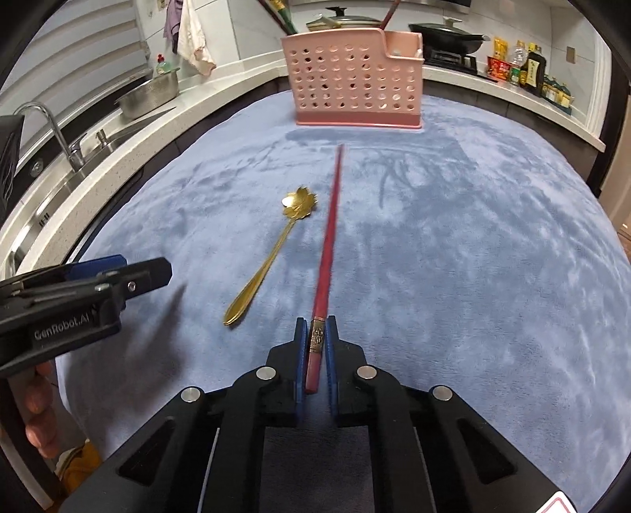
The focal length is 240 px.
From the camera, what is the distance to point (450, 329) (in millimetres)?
118

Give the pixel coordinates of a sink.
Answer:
[98, 158]

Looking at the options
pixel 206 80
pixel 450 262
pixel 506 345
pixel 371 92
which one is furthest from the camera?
pixel 206 80

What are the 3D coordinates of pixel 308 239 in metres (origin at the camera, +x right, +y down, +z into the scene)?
(-0.006, -0.018, 0.171)

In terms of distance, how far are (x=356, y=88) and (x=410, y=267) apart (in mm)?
255

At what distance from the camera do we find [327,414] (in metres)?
0.102

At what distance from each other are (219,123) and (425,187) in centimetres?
51.7

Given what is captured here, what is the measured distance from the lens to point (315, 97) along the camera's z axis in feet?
0.928

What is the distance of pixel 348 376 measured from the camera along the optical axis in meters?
0.079

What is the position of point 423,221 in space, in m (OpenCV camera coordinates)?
(0.079, -0.033, 0.168)

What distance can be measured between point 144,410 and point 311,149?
28.7 centimetres

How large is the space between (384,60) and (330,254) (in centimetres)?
26.0

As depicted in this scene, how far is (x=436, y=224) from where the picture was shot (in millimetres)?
165

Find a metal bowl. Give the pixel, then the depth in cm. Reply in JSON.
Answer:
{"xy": [150, 95], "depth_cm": 51.5}

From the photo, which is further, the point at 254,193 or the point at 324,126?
the point at 324,126

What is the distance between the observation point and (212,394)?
70mm

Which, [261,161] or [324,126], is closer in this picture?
[261,161]

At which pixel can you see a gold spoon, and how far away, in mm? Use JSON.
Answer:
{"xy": [272, 257], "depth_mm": 165}

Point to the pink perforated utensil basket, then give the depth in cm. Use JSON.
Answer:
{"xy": [355, 79], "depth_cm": 24.4}

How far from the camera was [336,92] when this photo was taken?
0.267 m

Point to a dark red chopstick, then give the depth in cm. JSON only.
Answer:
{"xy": [329, 221], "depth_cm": 17.9}

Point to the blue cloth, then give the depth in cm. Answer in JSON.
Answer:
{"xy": [473, 236], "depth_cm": 15.3}

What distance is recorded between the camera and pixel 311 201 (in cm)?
18.4
